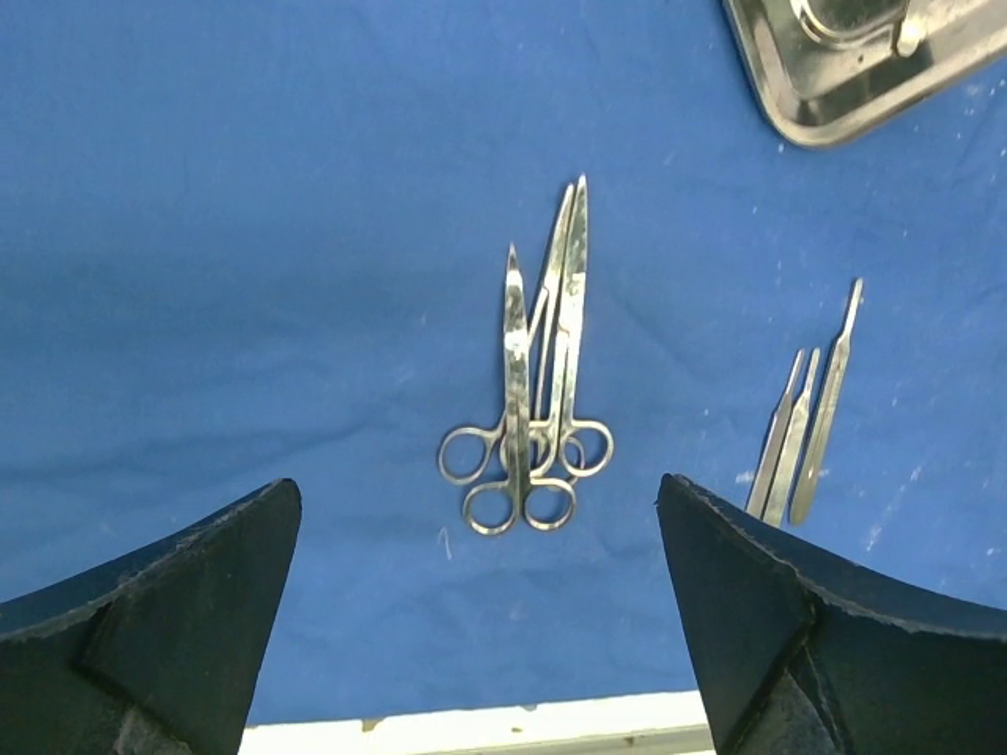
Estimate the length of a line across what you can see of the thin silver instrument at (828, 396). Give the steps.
Actual size ≈ 13.2 cm
Opposite edges: (796, 524), (858, 279)
Apparent size = √((858 − 796)² + (524 − 279)²) = 253 px
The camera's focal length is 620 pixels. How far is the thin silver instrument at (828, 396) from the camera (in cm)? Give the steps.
Depth = focal length × actual size ÷ apparent size = 620 × 13.2 ÷ 253 = 32.3 cm
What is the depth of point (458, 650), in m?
0.309
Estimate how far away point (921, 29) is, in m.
0.270
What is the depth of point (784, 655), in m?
0.083
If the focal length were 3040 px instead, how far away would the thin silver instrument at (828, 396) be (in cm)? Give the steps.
Depth = focal length × actual size ÷ apparent size = 3040 × 13.2 ÷ 253 = 158.6 cm
